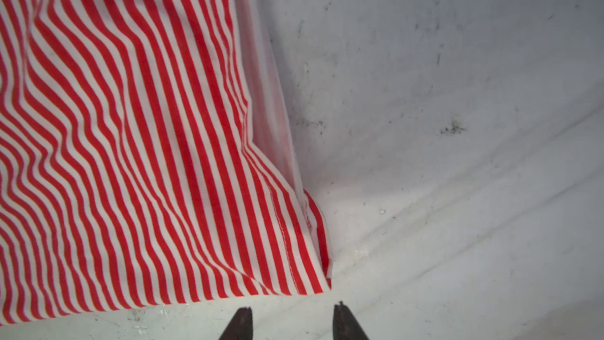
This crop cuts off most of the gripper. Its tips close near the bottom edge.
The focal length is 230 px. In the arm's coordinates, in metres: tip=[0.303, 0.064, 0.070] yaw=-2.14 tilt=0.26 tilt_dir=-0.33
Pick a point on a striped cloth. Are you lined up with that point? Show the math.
Striped cloth: pixel (133, 204)
Going straight down, the gripper lands at: (296, 258)
Error right in the picture ~ -0.108 m
Error up in the picture ~ 0.030 m
Picture right, in the arm's axes = (cos(yaw), sin(yaw)) = (cos(-2.14), sin(-2.14)) = (-0.539, -0.842)
Picture up, in the arm's axes = (-sin(yaw), cos(yaw)) = (0.842, -0.539)
Move = error right * picture right + error up * picture up = -0.108 * (-0.539, -0.842) + 0.030 * (0.842, -0.539) = (0.083, 0.075) m
Target = tip + move = (0.303, 0.064) + (0.083, 0.075) = (0.386, 0.139) m
Length of the move = sqrt(0.083**2 + 0.075**2) = 0.112 m
Lined up (within 0.02 m)? 0.112 >= 0.02, so no
